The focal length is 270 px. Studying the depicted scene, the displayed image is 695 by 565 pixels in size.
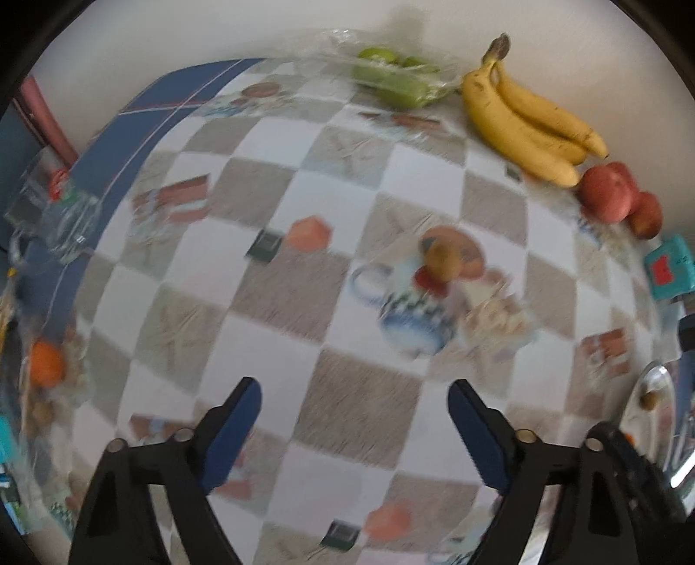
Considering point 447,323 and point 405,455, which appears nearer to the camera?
point 405,455

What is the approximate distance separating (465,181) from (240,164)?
0.20 metres

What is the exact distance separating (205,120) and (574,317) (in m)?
0.41

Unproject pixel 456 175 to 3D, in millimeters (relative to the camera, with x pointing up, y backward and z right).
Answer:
(113, -200, 91)

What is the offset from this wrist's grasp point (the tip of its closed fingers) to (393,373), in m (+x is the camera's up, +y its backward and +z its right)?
(-0.006, -0.026, 0.025)

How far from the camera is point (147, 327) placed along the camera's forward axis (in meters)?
0.15

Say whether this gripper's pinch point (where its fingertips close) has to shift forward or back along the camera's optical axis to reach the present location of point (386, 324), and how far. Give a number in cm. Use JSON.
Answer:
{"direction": "forward", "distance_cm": 3.4}

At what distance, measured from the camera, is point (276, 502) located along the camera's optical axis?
12.8cm

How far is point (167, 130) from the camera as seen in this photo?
21.3 centimetres

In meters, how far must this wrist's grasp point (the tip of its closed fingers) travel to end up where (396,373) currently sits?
0.04

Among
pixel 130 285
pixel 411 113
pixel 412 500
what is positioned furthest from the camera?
pixel 411 113

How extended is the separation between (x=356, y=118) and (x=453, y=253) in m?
0.17

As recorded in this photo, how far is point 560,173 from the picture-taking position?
19.2cm

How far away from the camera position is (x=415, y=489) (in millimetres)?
136

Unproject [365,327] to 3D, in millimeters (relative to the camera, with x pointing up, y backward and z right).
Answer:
(-13, -163, 8)

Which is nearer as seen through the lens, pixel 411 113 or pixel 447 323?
pixel 447 323

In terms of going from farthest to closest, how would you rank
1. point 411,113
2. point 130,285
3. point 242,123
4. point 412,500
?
point 411,113, point 242,123, point 130,285, point 412,500

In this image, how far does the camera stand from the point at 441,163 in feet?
0.67

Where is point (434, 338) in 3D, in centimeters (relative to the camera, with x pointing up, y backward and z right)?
(-2.1, -16.4, 5.3)

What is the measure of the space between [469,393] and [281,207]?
0.558ft

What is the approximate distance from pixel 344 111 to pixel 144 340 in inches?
10.79

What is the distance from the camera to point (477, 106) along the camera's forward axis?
192 mm

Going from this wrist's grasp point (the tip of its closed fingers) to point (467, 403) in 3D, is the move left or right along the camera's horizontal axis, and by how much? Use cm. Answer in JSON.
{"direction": "right", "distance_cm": 4.4}

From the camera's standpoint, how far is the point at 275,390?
0.15 metres

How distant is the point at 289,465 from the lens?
137 mm

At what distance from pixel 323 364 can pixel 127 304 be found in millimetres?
164

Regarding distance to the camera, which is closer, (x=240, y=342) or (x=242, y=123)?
(x=240, y=342)
